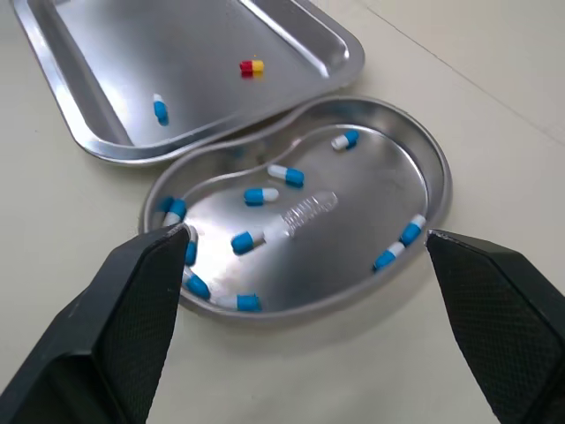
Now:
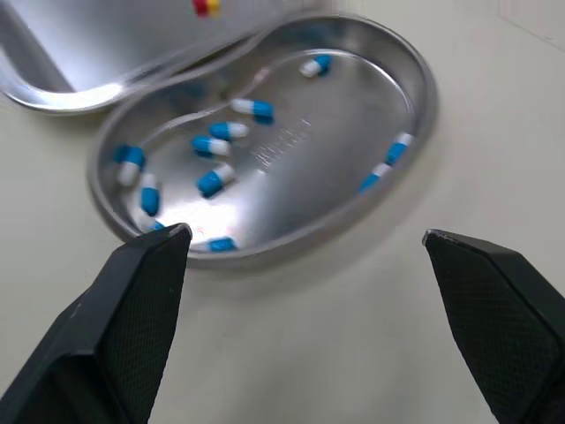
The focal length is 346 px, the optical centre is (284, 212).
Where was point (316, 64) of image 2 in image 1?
[345, 139]
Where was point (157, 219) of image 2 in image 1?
[193, 270]
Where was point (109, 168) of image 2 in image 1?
[156, 217]
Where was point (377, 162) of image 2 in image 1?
[393, 241]
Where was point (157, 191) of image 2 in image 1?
[195, 243]
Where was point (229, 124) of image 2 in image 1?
[264, 188]
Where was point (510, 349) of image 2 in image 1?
on the gripper
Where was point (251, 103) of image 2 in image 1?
[284, 170]
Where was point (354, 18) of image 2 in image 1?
[384, 104]
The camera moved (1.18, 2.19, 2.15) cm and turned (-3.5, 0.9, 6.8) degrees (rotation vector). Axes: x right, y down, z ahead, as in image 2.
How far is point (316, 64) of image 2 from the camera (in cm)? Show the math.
Same point in image 1: (345, 139)
Lens distortion: small
Corrected for the turn = (345, 139) rotated by (3.5, -0.9, -6.8) degrees = (330, 110)
Parallax in y = 110 - 64 = 46 px
Pixels from centre = 110 - 212 = -102 px
Depth = (focal length · move down - pixels from centre · move ahead) / parallax = (346 · 2.19 - (-102) · 2.15) / 46 = (757.74 - (-219.3)) / 46 = 977.04 / 46 = 21.2 cm
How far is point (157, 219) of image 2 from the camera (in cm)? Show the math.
Same point in image 1: (193, 270)
Lens distortion: small
Corrected for the turn = (193, 270) rotated by (3.5, -0.9, -6.8) degrees = (194, 259)
Parallax in y = 259 - 219 = 40 px
Pixels from centre = 259 - 212 = 47 px
Depth = (focal length · move down - pixels from centre · move ahead) / parallax = (346 · 2.19 - 47 · 2.15) / 40 = (757.74 - 101.05) / 40 = 656.69 / 40 = 16.4 cm
